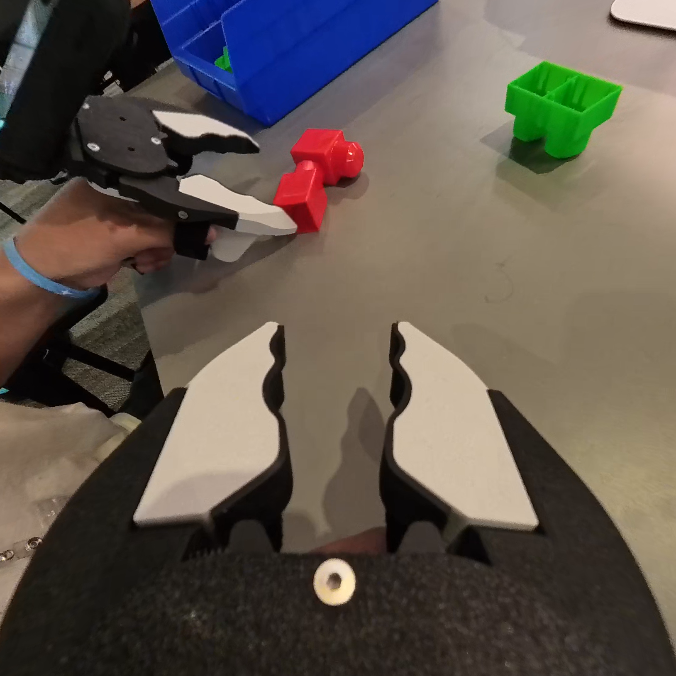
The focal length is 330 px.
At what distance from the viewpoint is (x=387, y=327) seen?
22.5 cm

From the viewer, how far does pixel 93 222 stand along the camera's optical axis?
0.24 meters

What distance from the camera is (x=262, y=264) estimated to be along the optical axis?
288 millimetres

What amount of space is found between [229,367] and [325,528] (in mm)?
123

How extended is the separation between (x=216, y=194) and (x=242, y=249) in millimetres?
49

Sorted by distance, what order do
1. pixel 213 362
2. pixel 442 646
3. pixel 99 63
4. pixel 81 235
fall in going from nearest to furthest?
pixel 442 646
pixel 213 362
pixel 99 63
pixel 81 235

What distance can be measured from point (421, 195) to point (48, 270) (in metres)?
0.29

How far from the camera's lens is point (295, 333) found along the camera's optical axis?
244 mm

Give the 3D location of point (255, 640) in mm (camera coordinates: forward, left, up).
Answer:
(42, 11, -39)

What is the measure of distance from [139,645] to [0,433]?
344mm

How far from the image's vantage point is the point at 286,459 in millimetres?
72

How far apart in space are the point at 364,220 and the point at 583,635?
27.2 cm

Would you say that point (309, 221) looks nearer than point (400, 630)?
No

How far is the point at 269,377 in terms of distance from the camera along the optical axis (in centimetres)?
9.6

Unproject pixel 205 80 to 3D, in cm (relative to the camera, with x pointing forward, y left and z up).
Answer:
(40.5, 15.6, 30.3)

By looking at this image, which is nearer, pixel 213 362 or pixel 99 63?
pixel 213 362

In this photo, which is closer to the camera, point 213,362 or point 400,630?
point 400,630

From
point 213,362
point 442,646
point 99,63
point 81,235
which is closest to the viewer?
point 442,646

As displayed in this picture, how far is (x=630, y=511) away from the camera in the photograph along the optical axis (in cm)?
14.4

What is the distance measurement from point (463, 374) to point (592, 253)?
6.90 inches

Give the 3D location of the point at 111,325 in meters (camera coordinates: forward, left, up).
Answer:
(1.472, 0.992, 0.056)

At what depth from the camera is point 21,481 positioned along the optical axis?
0.866 ft

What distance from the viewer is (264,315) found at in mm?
260
